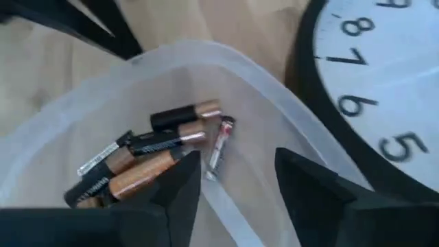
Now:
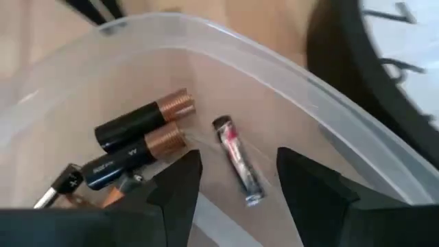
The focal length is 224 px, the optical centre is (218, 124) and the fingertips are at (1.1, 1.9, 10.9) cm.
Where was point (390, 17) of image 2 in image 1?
[347, 61]
